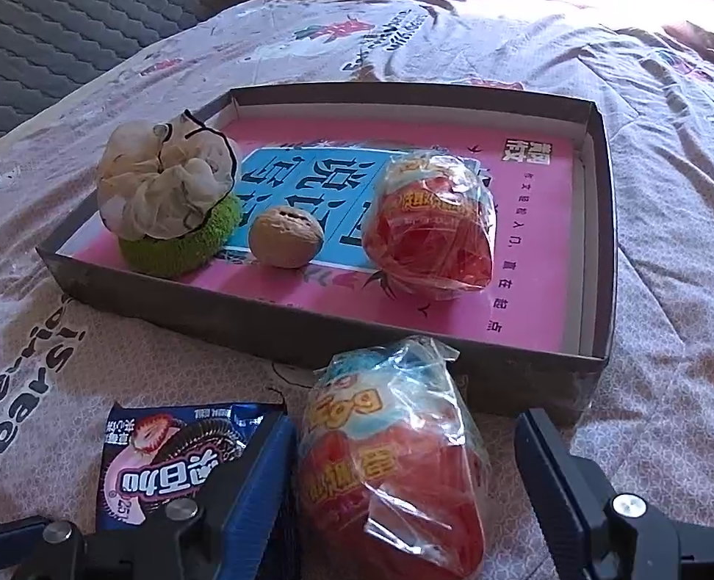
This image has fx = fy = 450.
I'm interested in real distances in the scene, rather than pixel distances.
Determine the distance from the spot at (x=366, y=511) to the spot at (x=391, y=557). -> 1.2 centimeters
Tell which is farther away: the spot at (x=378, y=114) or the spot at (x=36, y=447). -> the spot at (x=378, y=114)
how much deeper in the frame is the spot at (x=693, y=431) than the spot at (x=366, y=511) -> 3.1 centimeters
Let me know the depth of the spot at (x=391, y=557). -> 8.7 centimeters
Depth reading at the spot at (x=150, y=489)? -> 11.6 centimeters
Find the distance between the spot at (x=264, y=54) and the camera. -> 50.3 centimeters
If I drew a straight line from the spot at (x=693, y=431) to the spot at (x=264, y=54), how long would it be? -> 56.6 centimeters
